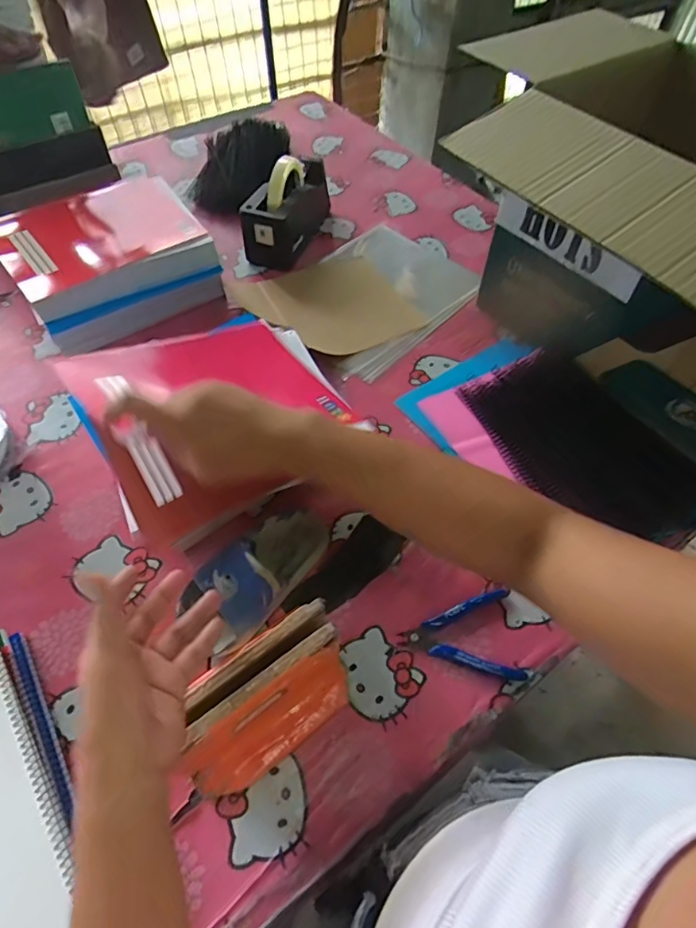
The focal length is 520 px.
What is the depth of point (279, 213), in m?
0.81
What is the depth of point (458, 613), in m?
0.51
